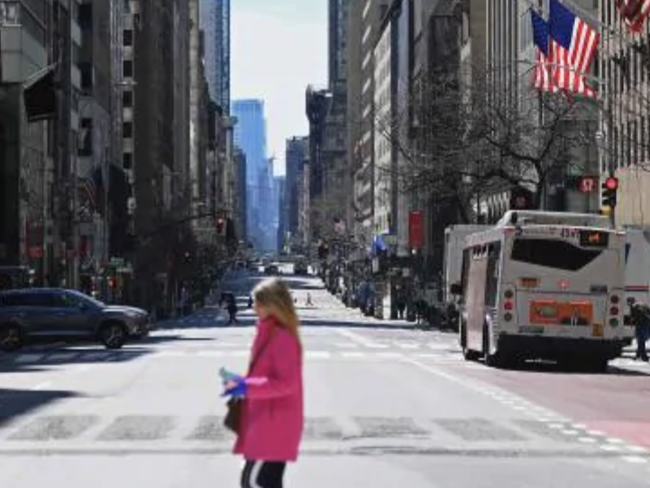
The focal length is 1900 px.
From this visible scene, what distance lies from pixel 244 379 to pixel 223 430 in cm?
1099

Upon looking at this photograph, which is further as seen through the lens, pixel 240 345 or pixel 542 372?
pixel 240 345

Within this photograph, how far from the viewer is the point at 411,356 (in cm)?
4966

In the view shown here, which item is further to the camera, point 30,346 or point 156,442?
point 30,346

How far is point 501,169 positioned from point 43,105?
1889cm

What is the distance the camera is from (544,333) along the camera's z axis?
41.5 metres

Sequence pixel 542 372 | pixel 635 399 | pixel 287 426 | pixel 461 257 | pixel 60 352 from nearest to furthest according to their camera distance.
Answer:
pixel 287 426, pixel 635 399, pixel 542 372, pixel 60 352, pixel 461 257

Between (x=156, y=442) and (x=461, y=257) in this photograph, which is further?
(x=461, y=257)

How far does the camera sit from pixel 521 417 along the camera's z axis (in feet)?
81.9

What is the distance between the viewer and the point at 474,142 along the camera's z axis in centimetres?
7890

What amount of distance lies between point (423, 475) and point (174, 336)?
173 ft

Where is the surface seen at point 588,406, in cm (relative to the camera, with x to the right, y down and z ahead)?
(386, 238, 2797)

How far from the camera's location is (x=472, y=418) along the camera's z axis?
24.3 m

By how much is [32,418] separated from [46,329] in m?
29.9

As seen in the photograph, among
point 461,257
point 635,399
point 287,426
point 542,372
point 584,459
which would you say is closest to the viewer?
point 287,426

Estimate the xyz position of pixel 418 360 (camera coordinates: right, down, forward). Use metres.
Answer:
(2.30, 2.85, 46.60)

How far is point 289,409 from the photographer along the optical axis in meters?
11.3

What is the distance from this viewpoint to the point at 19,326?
53.2 metres

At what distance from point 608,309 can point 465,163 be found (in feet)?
126

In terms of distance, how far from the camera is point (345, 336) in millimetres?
72969

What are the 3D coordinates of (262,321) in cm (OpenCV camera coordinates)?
(-37, 46, 1133)

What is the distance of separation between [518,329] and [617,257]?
2.72 metres

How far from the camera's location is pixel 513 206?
201 ft
